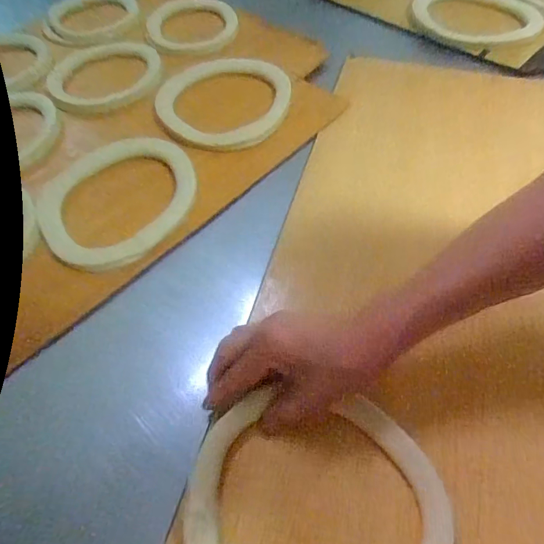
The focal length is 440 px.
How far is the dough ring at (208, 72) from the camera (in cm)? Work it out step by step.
Edge pixels: (154, 102), (290, 102)
Physical size ~ 17.7 cm
Size in the image = 290 - 154 = 136 px
Distance from the camera = focal length * physical size / size in the image = 440 * 17.7 / 136 = 57.3 cm
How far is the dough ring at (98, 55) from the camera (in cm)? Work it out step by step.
Edge pixels: (48, 92), (162, 63)
Physical size ~ 16.5 cm
Size in the image = sqrt((162 - 48)**2 + (92 - 63)**2) = 118 px
Distance from the camera = focal length * physical size / size in the image = 440 * 16.5 / 118 = 61.5 cm
